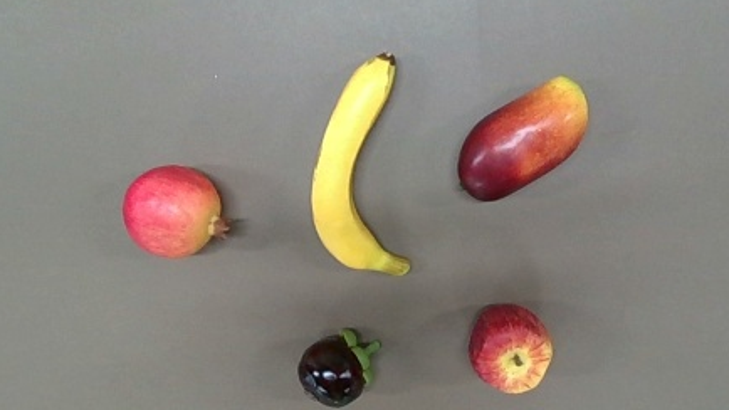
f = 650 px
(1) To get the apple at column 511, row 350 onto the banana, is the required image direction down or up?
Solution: up
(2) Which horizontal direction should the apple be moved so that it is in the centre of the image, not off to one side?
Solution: left
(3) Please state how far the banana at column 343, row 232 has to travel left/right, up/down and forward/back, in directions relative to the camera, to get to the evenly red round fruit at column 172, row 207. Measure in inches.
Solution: 5.3 left, then 0.8 up, then 1.2 back
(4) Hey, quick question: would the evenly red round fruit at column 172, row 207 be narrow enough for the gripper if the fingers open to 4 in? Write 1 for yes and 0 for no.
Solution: 1
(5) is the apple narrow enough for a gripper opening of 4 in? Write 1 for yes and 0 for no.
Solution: 1
